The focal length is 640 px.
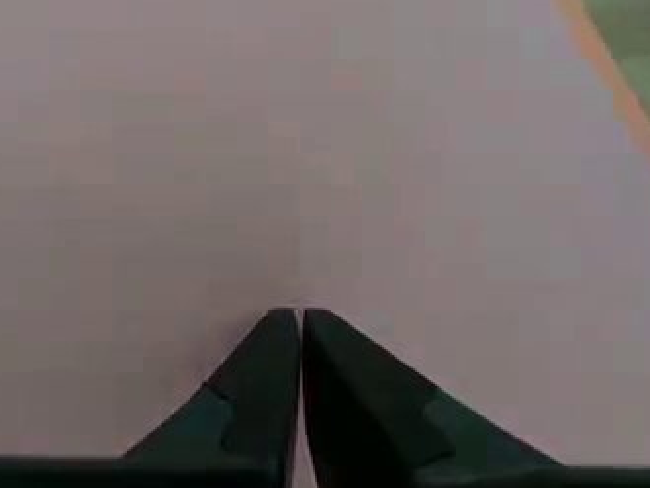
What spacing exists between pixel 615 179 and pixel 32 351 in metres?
0.127

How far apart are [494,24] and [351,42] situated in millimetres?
35

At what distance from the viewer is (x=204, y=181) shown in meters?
0.104

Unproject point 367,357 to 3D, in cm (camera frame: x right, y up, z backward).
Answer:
(0.5, -1.5, -8.6)

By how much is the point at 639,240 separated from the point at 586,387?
3.6 centimetres

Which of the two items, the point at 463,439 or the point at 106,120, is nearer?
the point at 463,439

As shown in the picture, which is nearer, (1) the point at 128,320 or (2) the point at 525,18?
(1) the point at 128,320

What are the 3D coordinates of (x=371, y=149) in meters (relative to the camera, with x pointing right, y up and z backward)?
(0.008, 0.018, -0.121)

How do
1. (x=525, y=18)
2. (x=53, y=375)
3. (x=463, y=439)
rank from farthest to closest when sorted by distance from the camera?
1. (x=525, y=18)
2. (x=53, y=375)
3. (x=463, y=439)

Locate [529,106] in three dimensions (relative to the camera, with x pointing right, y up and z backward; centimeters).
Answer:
(4.2, 2.9, -13.9)

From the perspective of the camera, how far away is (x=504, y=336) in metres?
0.134

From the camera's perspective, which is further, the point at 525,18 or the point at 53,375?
the point at 525,18

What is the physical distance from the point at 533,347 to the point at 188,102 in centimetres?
8.6

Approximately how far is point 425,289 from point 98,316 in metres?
0.062

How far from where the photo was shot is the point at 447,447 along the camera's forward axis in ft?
0.206

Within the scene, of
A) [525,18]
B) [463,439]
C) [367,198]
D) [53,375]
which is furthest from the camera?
[525,18]

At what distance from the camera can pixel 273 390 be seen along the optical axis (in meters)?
0.074

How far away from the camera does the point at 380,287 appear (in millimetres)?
121

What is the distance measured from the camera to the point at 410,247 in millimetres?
124

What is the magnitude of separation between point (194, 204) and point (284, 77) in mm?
29

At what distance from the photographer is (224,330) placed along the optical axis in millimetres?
105

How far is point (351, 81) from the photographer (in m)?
0.120

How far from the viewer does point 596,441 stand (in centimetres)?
14.4
